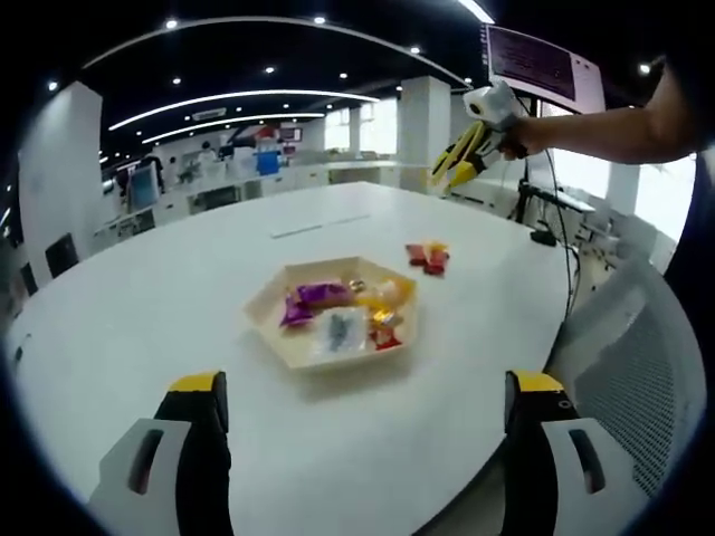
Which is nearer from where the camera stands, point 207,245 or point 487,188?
point 207,245

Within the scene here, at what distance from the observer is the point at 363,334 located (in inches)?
9.68

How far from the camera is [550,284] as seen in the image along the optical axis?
36.4 centimetres

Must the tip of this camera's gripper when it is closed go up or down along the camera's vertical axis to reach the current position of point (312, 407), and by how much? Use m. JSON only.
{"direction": "down", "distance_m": 0.069}

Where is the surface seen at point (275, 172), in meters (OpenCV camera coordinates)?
(-0.970, -1.082, 2.262)

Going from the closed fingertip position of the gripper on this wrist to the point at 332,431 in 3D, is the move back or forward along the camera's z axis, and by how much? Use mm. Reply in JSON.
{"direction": "forward", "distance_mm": 38}

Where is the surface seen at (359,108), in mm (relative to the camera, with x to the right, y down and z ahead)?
(-156, -4261, 5078)

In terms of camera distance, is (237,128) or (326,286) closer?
(326,286)

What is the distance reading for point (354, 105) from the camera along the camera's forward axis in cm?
506.2

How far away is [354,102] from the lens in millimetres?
4979

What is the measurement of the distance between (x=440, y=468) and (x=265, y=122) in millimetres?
7249

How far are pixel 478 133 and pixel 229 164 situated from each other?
2.449 m

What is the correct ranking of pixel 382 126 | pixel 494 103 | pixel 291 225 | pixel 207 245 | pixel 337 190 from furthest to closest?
pixel 382 126
pixel 337 190
pixel 291 225
pixel 207 245
pixel 494 103

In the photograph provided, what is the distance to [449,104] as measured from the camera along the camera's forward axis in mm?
3720

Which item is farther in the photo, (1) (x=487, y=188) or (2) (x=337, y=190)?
(1) (x=487, y=188)

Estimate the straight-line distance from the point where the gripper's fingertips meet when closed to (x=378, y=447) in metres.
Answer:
0.093

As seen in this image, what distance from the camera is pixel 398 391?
0.200 m

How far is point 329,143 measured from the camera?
18.275ft

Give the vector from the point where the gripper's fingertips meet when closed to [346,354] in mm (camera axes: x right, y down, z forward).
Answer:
(-15, 30, 98)

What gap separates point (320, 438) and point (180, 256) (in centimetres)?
55.7

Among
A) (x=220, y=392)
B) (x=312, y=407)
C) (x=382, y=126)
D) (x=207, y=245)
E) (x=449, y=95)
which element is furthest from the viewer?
(x=382, y=126)

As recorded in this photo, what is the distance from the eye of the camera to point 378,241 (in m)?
0.518

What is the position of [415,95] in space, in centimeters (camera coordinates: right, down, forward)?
(98.3, -349.6, 362.1)

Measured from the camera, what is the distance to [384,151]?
5.115 meters

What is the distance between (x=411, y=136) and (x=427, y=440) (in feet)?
16.007

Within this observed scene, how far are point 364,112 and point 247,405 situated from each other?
651.0 centimetres

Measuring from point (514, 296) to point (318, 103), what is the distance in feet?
22.834
